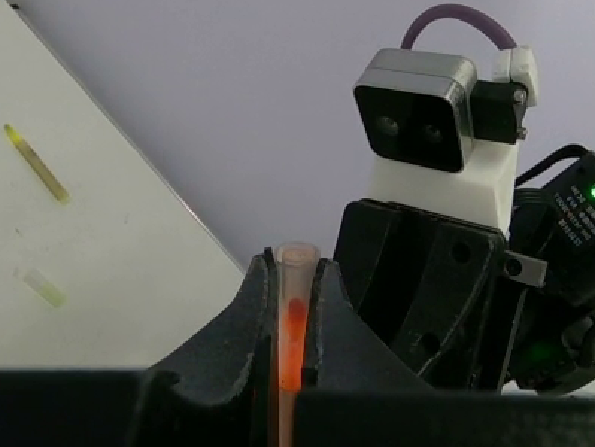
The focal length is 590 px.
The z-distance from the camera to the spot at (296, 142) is 81 centimetres.
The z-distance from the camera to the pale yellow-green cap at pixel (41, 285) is 54 centimetres.
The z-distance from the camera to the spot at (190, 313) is 68 centimetres.
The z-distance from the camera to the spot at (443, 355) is 20 centimetres.
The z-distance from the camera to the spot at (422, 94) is 20 centimetres.
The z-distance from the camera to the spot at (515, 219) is 28 centimetres.
